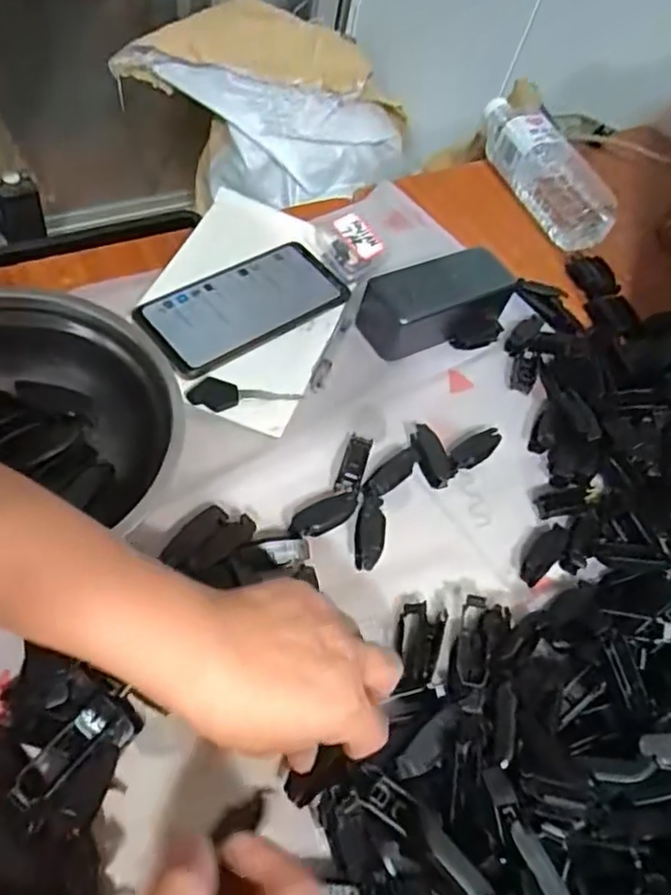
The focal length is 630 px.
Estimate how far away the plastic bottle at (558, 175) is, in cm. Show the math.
Edges: (488, 104), (601, 243)
Real size parallel to the image plane ≈ 18.7 cm
Apparent size = √((601 − 488)² + (243 − 104)²) = 179 px
Depth = focal length × real size / apparent size = 630 × 18.7 / 179 = 65.8 cm
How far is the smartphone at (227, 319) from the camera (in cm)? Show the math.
Edges: (159, 346), (323, 264)
Real size parallel to the image plane ≈ 14.7 cm
Apparent size = √((323 − 159)² + (346 − 264)²) = 183 px
Depth = focal length × real size / apparent size = 630 × 14.7 / 183 = 50.6 cm
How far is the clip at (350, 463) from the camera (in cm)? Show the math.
Edges: (362, 436), (345, 492)
Real size parallel to the image plane ≈ 4.1 cm
Apparent size = √((362 − 345)² + (492 − 436)²) = 59 px
Depth = focal length × real size / apparent size = 630 × 4.1 / 59 = 43.8 cm
